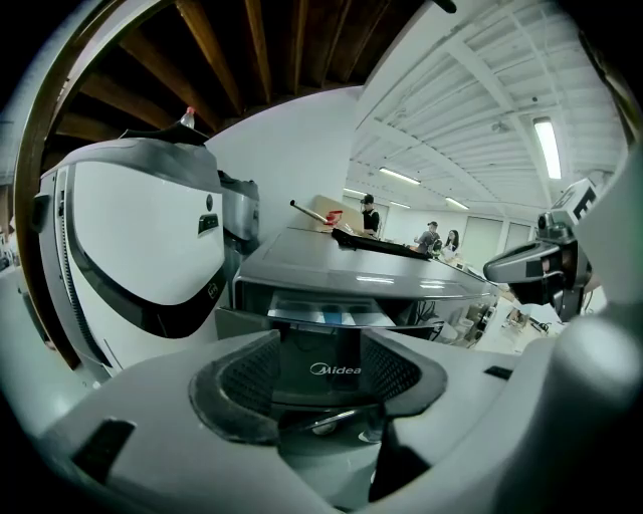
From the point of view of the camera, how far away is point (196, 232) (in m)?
0.34

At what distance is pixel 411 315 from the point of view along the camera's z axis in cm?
16.9

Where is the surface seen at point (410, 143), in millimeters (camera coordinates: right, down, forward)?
(1492, -1935, 2002)

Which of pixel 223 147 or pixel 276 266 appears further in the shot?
pixel 223 147

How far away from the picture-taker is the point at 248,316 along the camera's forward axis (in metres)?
0.10

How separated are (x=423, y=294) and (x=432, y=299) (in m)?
0.02

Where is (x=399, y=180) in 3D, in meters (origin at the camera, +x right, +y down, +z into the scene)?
(2.048, -2.043, 3.539)

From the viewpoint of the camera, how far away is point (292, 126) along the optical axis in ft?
3.76

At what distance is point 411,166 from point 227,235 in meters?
3.67

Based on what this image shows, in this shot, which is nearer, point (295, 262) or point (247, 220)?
point (295, 262)

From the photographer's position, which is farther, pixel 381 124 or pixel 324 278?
pixel 381 124

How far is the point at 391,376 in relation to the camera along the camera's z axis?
6.1 cm

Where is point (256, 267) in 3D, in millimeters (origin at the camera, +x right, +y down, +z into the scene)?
(-75, 12, 164)

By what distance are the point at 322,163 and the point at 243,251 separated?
110.8 centimetres

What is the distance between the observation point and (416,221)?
4.44 metres

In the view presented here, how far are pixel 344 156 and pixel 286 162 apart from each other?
1.952 feet

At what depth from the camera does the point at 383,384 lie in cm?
6.5

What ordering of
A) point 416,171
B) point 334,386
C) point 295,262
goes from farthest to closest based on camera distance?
point 416,171, point 295,262, point 334,386

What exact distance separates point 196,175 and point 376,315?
1.653 ft

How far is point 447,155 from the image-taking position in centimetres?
195.6

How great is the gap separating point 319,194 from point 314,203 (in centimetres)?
11.3

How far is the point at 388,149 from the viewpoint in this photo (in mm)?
2379

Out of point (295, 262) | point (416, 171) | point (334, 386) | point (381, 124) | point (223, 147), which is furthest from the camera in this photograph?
point (416, 171)
